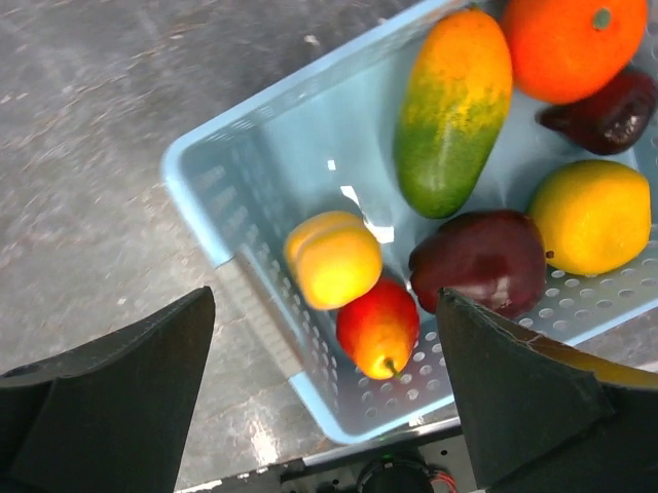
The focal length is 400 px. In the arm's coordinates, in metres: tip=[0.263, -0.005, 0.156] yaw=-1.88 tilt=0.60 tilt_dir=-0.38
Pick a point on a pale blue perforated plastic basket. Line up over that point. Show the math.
Pale blue perforated plastic basket: at (246, 175)
Going straight down, the gripper lands at: (317, 227)
Gap right in the image ≈ -0.048 m
Gap up in the image ≈ 0.028 m
Image right, in the arm's axes = (cos(yaw), sin(yaw)) = (cos(-1.88), sin(-1.88)) = (-0.304, -0.953)
Image up, in the arm's axes = (-sin(yaw), cos(yaw)) = (0.953, -0.304)
Move = gap right × image right + gap up × image up = -0.048 × (-0.304, -0.953) + 0.028 × (0.953, -0.304) = (0.041, 0.037) m
New position = tip + move = (0.263, -0.005) + (0.041, 0.037) = (0.304, 0.032) m
Distance to move = √(0.041² + 0.037²) = 0.055 m
Already lined up (within 0.02 m)? 0.055 ≥ 0.02, so no
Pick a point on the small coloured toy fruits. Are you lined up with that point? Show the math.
Small coloured toy fruits: at (452, 113)
Going straight down, the gripper lands at: (317, 227)
Gap right in the image ≈ 0.075 m
Gap up in the image ≈ 0.067 m
Image right, in the arm's axes = (cos(yaw), sin(yaw)) = (cos(-1.88), sin(-1.88)) = (-0.304, -0.953)
Image up, in the arm's axes = (-sin(yaw), cos(yaw)) = (0.953, -0.304)
Move = gap right × image right + gap up × image up = 0.075 × (-0.304, -0.953) + 0.067 × (0.953, -0.304) = (0.041, -0.092) m
New position = tip + move = (0.263, -0.005) + (0.041, -0.092) = (0.304, -0.097) m
Distance to move = √(0.041² + (-0.092)²) = 0.101 m
Lined up (within 0.02 m)? 0.101 ≥ 0.02, so no
